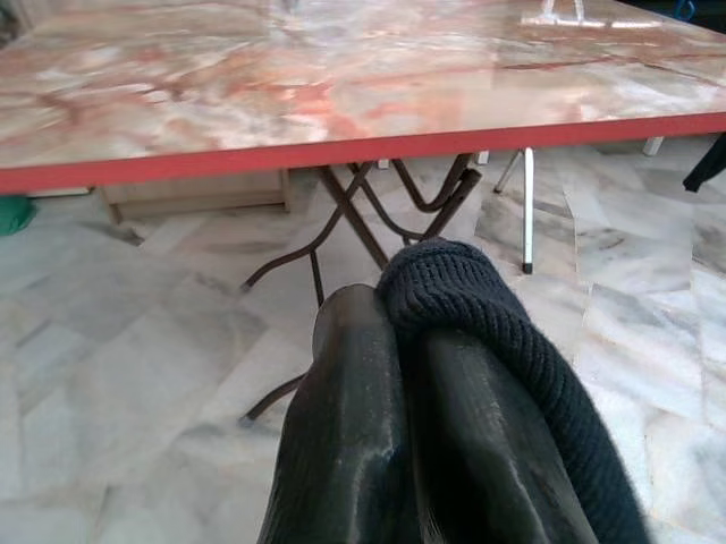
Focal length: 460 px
For the surface at [567, 61] versus the surface at [702, 339], closer to the camera is the surface at [567, 61].
The surface at [517, 79] and the surface at [567, 61] sit about 8.2 centimetres from each other.
When the surface at [90, 499] and the surface at [246, 44] are compared by distance to the camera, the closer is the surface at [246, 44].
Measured point to point, the surface at [246, 44] and the surface at [702, 339] are 124.9 centimetres apart.
The distance from the camera to the surface at [517, 79] is 41.2 centimetres.
A straight line from the surface at [131, 507] to the surface at [90, 499] would be 7.9 centimetres long.
